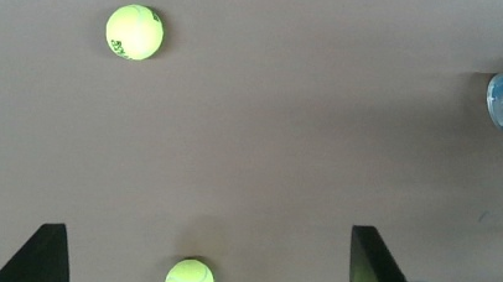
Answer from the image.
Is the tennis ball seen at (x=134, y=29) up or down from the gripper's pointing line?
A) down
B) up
B
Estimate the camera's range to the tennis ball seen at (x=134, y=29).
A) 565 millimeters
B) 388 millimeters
A
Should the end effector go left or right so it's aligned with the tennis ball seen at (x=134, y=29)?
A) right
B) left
B
